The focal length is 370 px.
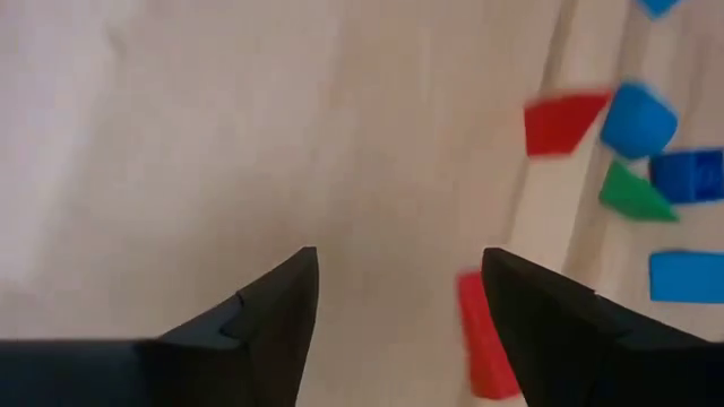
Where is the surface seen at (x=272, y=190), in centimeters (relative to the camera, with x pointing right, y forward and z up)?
(-4.0, 15.6, 0.7)

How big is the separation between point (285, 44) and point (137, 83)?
0.198 ft

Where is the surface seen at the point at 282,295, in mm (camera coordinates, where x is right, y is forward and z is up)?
(-17, 73, -18)

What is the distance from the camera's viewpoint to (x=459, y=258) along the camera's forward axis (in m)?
0.190

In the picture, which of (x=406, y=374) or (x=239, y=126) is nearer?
(x=239, y=126)

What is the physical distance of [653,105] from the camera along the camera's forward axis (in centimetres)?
20.9

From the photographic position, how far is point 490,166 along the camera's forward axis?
19.6cm

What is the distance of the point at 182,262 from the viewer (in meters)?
0.145

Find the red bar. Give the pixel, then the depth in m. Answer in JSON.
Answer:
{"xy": [482, 338], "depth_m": 0.183}

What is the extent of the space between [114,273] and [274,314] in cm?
10.4

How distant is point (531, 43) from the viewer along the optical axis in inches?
8.04

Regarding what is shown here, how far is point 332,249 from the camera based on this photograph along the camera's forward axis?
0.166 m

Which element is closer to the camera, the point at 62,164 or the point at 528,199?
the point at 62,164

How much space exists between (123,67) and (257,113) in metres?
0.050

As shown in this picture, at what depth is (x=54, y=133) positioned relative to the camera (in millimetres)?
129

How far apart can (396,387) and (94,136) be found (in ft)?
0.553

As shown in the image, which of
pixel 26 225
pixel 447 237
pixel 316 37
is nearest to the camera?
pixel 26 225

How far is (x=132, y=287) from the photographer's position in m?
0.139
